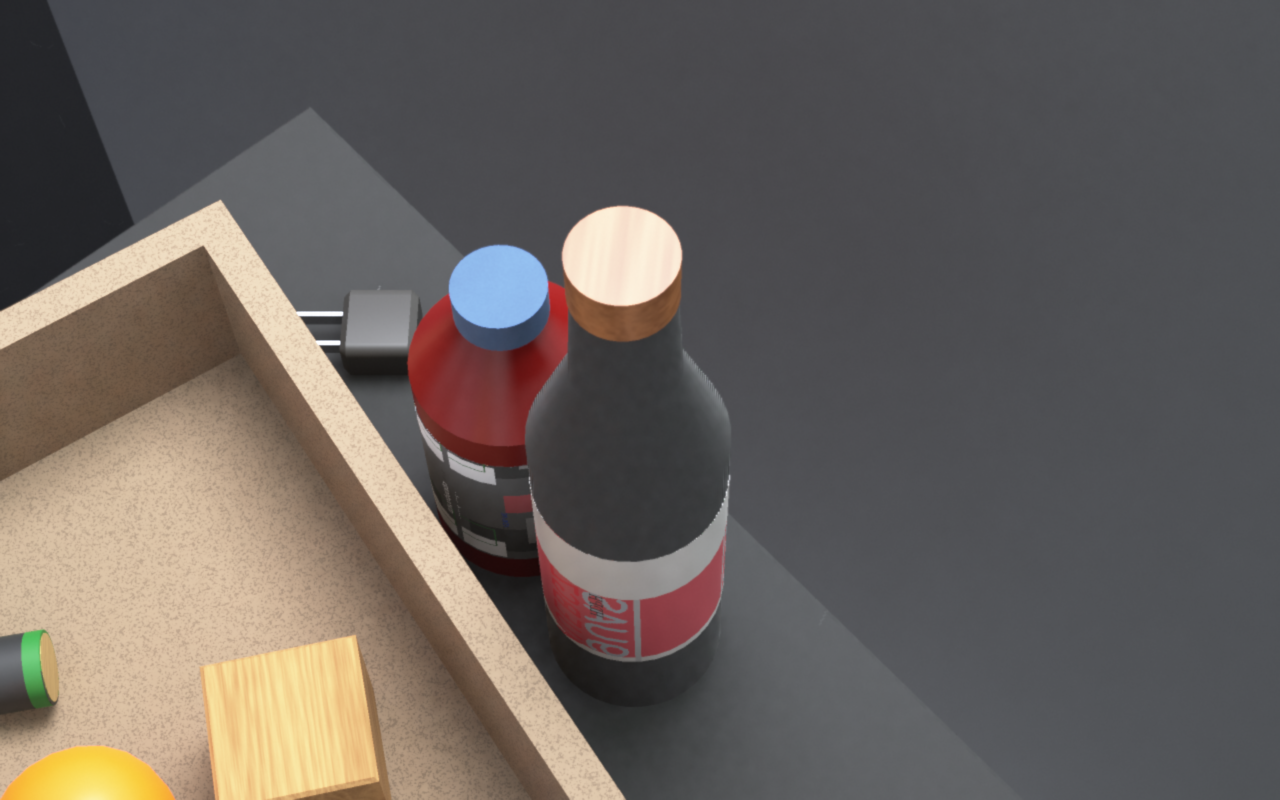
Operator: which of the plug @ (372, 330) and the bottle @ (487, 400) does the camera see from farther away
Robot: the plug
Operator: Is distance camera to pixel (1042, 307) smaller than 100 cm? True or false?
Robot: false
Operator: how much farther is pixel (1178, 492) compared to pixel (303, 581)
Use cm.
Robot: 85.8 cm
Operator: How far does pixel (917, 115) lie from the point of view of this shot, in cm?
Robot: 176.7 cm
